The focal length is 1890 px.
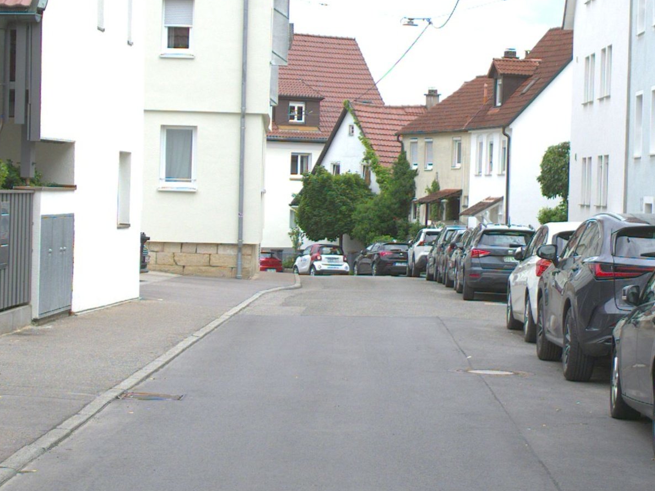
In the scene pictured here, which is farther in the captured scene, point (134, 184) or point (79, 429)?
point (134, 184)

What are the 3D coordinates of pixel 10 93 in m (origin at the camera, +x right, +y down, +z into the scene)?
(-3.85, -1.83, 22.85)

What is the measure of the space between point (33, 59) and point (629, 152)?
26.4m

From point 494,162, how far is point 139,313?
5254cm

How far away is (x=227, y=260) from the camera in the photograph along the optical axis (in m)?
43.3

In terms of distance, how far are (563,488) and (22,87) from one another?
13112mm

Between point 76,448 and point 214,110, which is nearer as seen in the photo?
point 76,448

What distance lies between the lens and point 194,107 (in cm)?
4304

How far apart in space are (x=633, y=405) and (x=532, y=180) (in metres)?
58.1

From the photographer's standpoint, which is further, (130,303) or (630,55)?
(630,55)

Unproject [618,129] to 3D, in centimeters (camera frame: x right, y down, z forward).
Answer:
(749, -299, 4878)

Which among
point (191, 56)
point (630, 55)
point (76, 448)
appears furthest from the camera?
point (630, 55)

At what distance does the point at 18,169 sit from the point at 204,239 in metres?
21.8

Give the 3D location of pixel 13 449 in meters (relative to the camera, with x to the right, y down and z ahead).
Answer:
(-1.95, 1.26, 11.69)

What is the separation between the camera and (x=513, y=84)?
252ft

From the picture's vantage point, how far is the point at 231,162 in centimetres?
4314

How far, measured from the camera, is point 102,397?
15172mm

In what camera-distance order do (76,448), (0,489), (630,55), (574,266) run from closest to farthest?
(0,489), (76,448), (574,266), (630,55)

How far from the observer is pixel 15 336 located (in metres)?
21.1

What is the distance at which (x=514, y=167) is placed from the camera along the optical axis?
74.6 metres

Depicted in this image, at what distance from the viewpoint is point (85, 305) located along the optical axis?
24.5 meters

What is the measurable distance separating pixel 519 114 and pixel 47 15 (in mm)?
53075

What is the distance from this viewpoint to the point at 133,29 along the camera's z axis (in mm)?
27419
